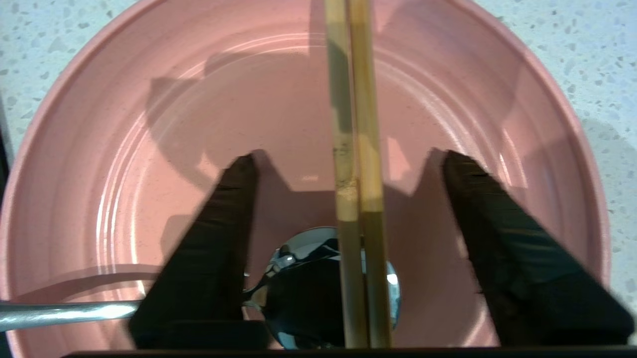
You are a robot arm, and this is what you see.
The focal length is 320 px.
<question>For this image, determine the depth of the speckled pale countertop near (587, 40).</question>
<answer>0.145m</answer>
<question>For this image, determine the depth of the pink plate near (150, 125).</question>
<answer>0.130m</answer>
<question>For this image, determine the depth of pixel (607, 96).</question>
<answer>0.145m</answer>
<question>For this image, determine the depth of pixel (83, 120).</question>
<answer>0.117m</answer>
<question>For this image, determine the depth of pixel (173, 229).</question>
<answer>0.134m</answer>
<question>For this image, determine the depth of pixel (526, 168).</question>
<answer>0.133m</answer>
